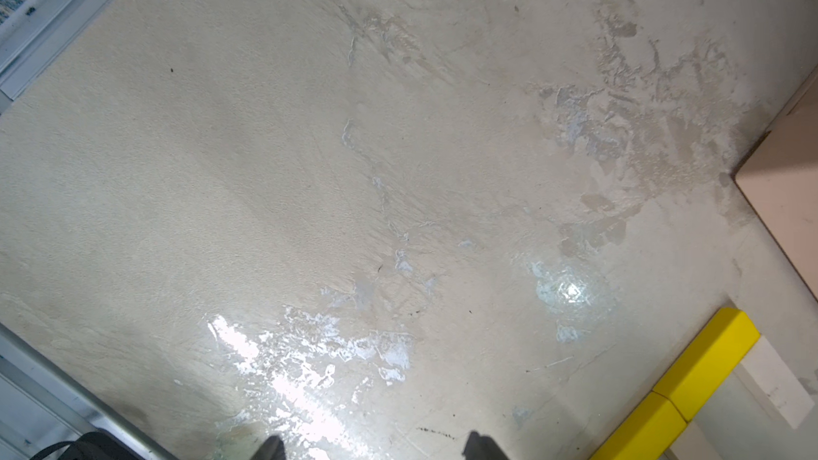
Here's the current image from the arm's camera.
How long would the yellow plank seen at column 729, row 336 be if I held it up to a ruler in centimeters?
Roughly 9.1 cm.
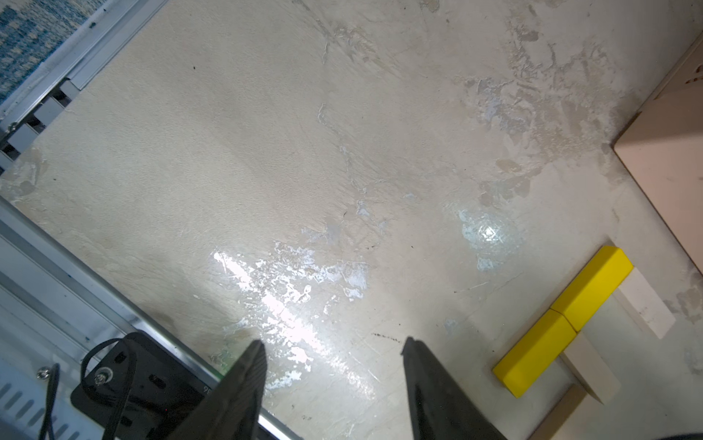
How long would the laid yellow plank seen at column 550, row 335 be if I held it up to a ruler in centimeters?
Roughly 9.0 cm.
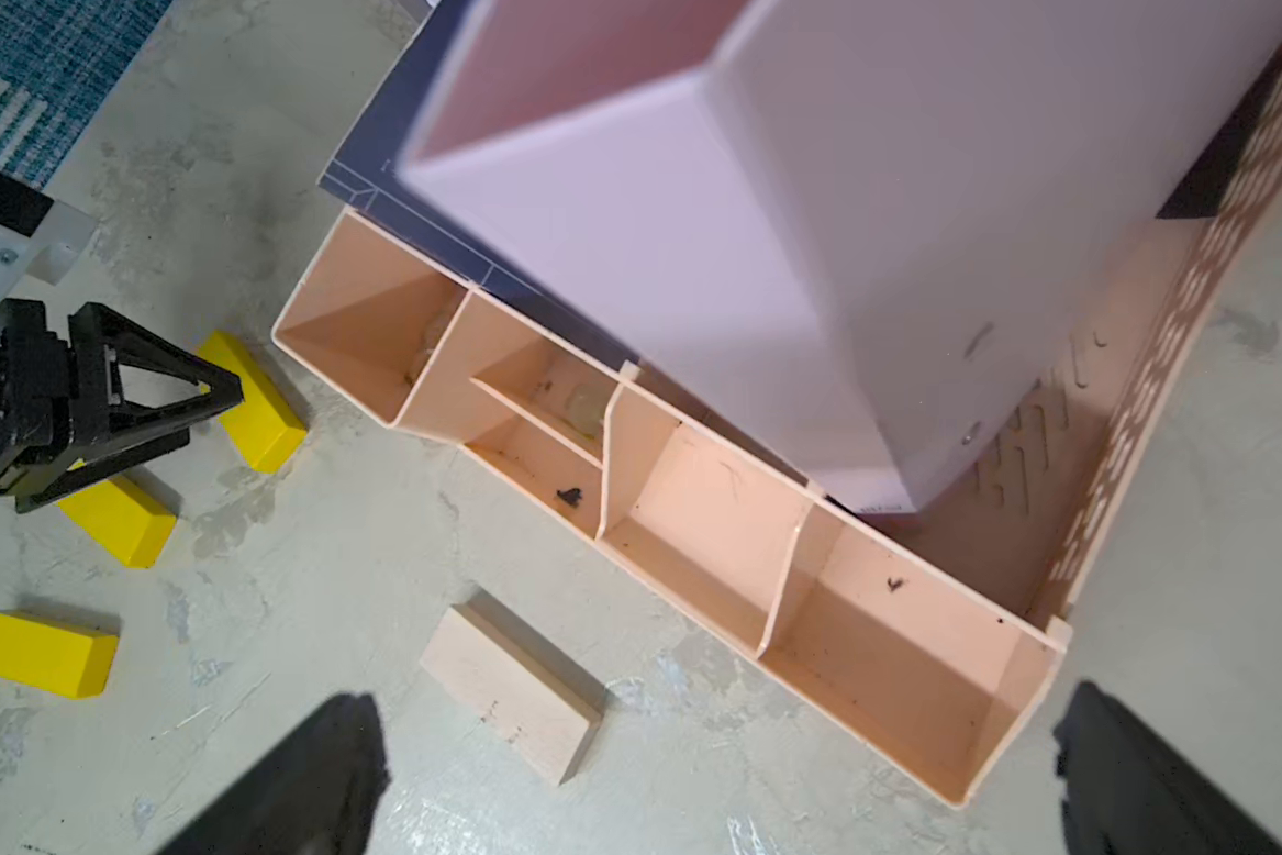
How long would the pale wood block seen at column 542, row 717 be if I held it up to a ruler in centimeters?
Roughly 8.9 cm.
